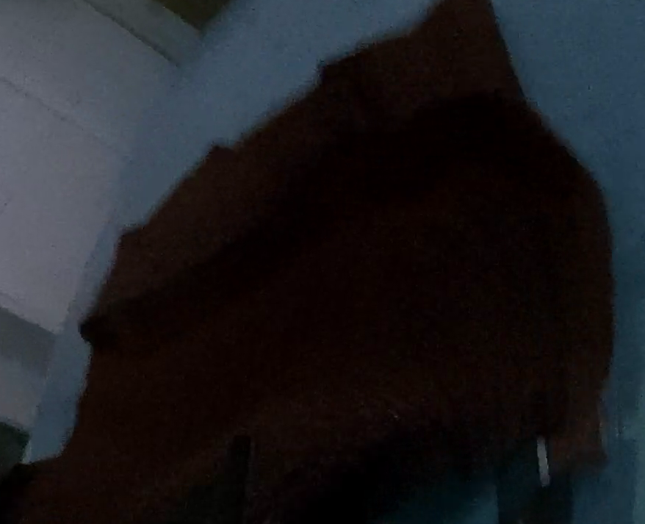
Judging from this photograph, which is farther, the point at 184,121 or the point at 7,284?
the point at 7,284

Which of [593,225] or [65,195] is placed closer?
[593,225]

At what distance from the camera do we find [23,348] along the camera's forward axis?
1.537 meters

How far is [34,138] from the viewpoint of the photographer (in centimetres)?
131.1

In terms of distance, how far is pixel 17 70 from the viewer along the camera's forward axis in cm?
131.7

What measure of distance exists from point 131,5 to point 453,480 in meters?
2.206

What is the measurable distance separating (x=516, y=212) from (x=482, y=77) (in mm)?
88

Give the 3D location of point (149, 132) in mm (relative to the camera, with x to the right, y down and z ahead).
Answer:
(-444, -352, 1109)

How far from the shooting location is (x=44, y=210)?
1.265 meters

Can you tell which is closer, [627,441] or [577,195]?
[627,441]

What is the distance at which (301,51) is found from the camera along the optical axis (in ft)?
1.845

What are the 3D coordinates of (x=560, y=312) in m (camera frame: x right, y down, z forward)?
(0.090, 0.016, 0.154)

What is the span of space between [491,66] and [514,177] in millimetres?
77

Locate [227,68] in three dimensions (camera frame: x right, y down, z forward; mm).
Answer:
(-177, -386, 831)

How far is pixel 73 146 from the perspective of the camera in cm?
143.0

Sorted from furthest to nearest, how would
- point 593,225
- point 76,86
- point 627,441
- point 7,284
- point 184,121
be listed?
1. point 76,86
2. point 7,284
3. point 184,121
4. point 593,225
5. point 627,441

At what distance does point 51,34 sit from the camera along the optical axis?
58.28 inches

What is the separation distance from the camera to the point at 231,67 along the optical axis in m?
0.816

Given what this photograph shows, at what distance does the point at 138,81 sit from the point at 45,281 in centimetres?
104.1

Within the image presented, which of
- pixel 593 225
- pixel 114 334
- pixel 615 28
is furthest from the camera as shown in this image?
pixel 114 334

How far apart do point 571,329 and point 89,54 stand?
2.029 metres

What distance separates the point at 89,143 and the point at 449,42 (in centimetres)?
156.6

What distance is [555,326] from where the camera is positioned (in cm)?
15.3
